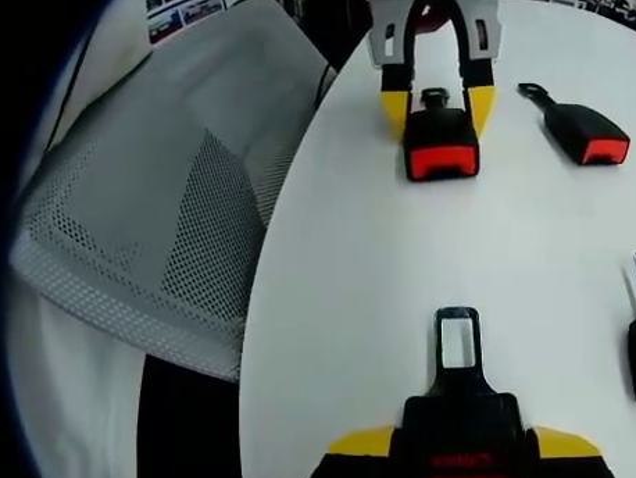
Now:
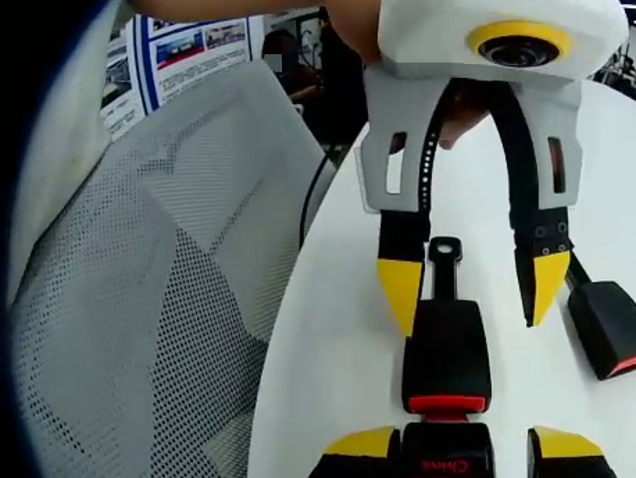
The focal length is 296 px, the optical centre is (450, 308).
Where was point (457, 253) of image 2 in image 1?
[444, 96]
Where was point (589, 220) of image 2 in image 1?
[563, 85]
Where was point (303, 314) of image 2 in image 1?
[317, 149]
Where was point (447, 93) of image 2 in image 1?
moved
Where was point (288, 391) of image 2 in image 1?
[303, 194]
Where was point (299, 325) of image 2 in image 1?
[313, 155]
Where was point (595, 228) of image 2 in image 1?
[568, 89]
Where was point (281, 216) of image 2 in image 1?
[293, 100]
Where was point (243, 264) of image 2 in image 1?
[263, 128]
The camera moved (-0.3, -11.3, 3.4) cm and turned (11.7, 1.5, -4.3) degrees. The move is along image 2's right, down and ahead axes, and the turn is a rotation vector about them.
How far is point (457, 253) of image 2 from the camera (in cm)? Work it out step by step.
Match in image 1: (444, 96)
Lens distortion: too large to triangulate
Depth ≈ 24.8 cm
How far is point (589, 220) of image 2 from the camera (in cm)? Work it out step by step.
Match in image 1: (563, 85)
Lens distortion: too large to triangulate
Depth ≈ 30.6 cm
